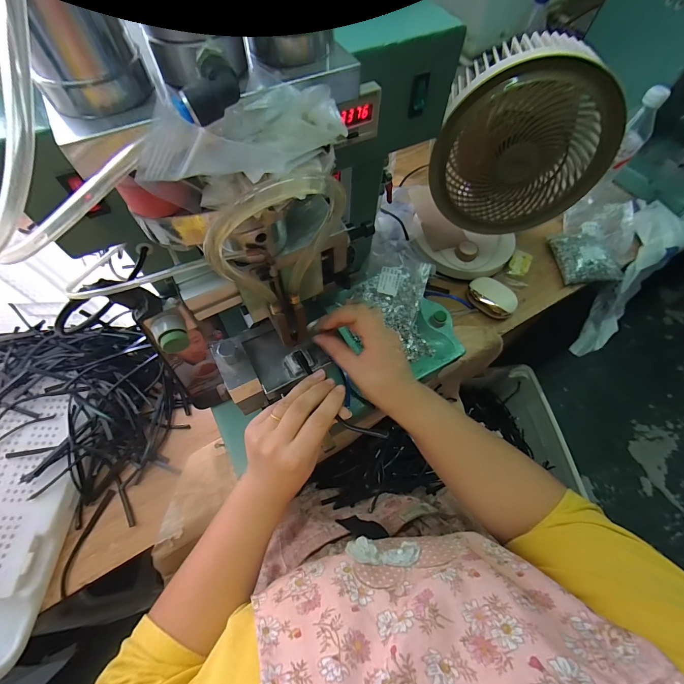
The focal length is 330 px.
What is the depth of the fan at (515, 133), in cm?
51.1
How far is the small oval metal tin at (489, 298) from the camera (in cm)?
59.5
